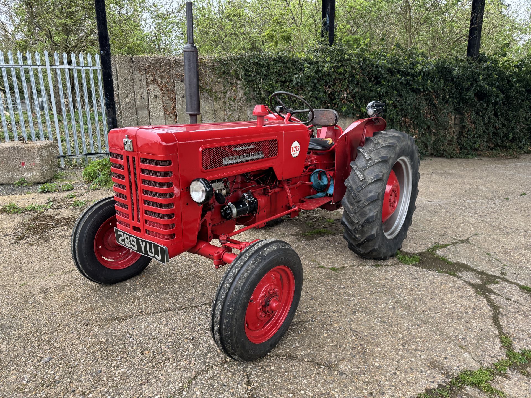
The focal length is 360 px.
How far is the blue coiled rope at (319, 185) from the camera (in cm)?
372.1
